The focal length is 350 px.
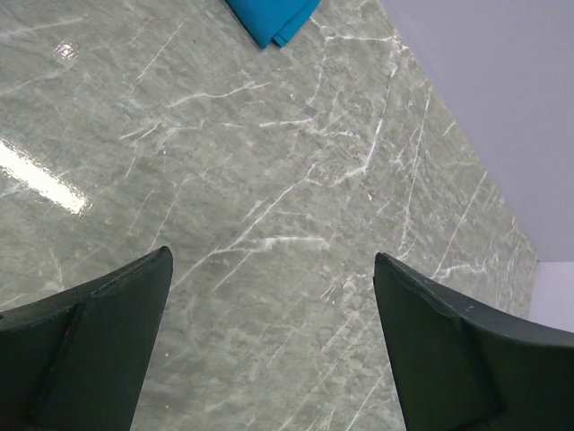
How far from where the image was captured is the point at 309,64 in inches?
17.59

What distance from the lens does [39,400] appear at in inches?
2.82

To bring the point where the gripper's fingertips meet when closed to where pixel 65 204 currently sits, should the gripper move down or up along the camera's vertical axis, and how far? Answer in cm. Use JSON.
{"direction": "up", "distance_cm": 2.8}

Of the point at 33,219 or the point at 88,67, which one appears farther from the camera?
the point at 88,67

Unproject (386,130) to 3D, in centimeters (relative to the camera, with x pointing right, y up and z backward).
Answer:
(15.3, 13.2, -53.3)

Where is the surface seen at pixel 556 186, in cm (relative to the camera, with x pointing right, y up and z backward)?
(54.6, 6.3, -69.9)

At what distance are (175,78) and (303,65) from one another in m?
0.18

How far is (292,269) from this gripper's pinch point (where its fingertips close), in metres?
0.26

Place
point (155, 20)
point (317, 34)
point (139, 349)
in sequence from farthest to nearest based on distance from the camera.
point (317, 34), point (155, 20), point (139, 349)

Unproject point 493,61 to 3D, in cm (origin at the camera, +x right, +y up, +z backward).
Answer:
(33.5, 25.1, -55.8)

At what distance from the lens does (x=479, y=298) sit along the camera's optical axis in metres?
0.67

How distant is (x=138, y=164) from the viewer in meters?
0.31

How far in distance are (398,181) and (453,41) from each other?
0.816 ft

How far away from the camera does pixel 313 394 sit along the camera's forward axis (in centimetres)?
40.4

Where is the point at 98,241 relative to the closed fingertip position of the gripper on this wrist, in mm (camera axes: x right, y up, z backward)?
(-146, -2, -134)

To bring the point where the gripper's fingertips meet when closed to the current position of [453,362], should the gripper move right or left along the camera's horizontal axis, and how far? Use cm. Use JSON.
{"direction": "right", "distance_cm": 4.4}

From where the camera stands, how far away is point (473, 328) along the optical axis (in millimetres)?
73

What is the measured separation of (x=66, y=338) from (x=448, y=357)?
0.09 metres

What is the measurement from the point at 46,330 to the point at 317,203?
0.38 metres

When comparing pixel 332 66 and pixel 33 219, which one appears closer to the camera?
pixel 33 219

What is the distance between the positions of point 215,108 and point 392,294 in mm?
294

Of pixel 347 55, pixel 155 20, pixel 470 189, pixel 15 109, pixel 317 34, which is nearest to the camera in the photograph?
pixel 15 109

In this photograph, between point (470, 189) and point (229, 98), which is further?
point (470, 189)

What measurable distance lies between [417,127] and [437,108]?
0.09 metres

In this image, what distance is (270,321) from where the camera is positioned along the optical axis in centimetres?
37.8

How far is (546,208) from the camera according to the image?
2.486 feet

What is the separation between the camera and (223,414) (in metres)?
0.34
